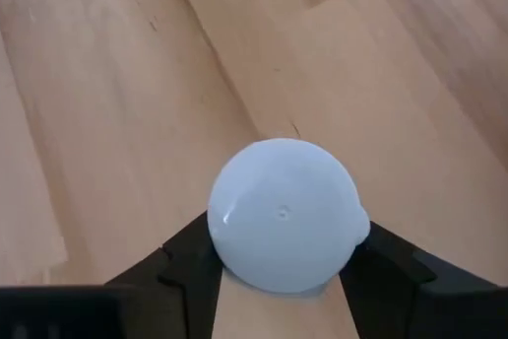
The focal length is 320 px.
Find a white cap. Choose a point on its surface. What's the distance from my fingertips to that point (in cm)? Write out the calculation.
Where the fingertips would meet: pixel (282, 218), depth ≈ 10.9 cm
White cap: pixel (288, 219), depth ≈ 7.9 cm
Forward = object depth − fingertip depth = 7.9 − 10.9 = -3.0 cm
Right of the fingertips ≈ -0.1 cm
Down from the fingertips ≈ -0.5 cm
Straight-line distance = √(forward² + right² + down²) = √((-3.0)² + (-0.1)² + (-0.5)²) = 3.0 cm
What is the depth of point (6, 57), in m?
0.234
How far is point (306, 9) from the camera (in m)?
0.212
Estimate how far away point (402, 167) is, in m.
0.181
